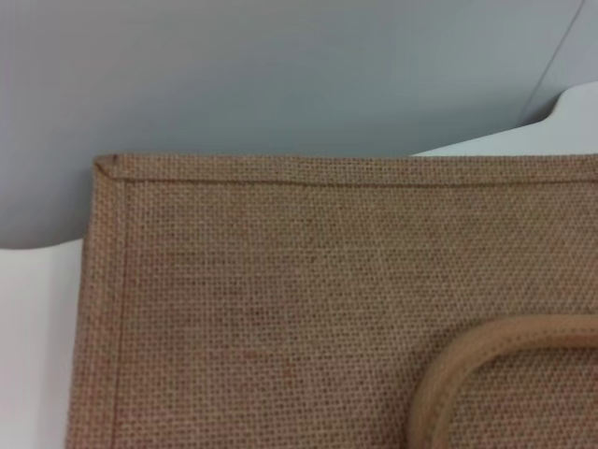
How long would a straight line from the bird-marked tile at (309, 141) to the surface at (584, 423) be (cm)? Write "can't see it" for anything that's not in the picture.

can't see it

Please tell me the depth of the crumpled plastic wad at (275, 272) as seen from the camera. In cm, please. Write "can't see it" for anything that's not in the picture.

can't see it

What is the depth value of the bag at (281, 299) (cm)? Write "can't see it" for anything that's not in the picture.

22.1 cm.

